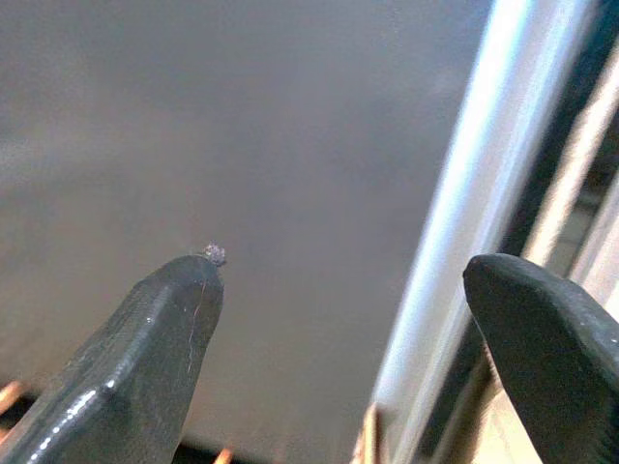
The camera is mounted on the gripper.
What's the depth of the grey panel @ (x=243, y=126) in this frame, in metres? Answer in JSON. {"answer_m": 0.22}
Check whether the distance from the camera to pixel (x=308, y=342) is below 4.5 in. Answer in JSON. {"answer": false}
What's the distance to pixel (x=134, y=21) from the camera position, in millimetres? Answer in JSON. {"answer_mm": 205}
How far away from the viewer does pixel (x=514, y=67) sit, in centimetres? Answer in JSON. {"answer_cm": 20}
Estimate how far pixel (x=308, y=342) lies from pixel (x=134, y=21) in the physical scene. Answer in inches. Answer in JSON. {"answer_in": 8}
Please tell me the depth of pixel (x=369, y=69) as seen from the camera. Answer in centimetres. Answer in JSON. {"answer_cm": 20}
